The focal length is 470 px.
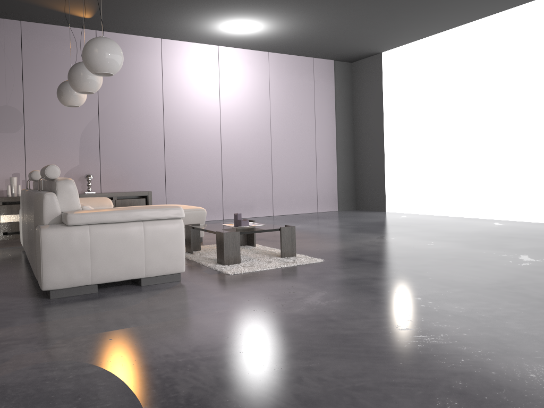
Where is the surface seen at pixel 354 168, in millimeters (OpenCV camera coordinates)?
(1689, -258, 9622)

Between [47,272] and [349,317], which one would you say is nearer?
[349,317]

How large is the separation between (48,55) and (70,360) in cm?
595

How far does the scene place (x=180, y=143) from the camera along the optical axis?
25.4 feet

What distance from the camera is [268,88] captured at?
338 inches

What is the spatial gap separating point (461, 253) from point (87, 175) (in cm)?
511

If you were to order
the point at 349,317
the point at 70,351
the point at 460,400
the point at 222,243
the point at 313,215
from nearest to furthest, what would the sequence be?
the point at 460,400 < the point at 70,351 < the point at 349,317 < the point at 222,243 < the point at 313,215

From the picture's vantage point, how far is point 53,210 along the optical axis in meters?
3.08

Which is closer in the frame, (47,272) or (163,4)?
(47,272)

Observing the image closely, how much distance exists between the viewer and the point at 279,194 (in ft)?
28.5

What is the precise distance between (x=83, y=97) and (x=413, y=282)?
395cm

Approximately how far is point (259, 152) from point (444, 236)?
401cm

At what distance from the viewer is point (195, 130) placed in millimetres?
7869

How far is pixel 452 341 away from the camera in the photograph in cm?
202

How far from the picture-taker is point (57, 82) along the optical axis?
22.3ft

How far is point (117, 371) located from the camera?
180cm

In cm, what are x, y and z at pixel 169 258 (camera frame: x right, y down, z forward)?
(-72, 54, 329)

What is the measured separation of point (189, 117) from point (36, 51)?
2404 mm

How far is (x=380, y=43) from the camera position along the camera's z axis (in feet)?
27.1

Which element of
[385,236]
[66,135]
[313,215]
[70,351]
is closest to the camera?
[70,351]

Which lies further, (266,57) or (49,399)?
(266,57)

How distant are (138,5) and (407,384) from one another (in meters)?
5.84

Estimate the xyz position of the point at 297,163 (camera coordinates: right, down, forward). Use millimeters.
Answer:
(477, -329, 8895)
